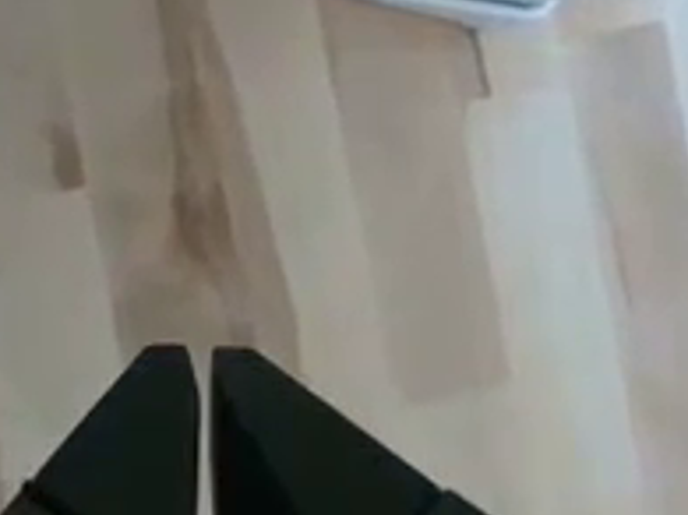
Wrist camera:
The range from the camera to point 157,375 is 0.10 metres.
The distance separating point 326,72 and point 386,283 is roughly 0.07 metres.
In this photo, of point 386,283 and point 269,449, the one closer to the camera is point 269,449.
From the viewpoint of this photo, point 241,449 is 0.09 metres away.
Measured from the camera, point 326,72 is 0.39 metres away.
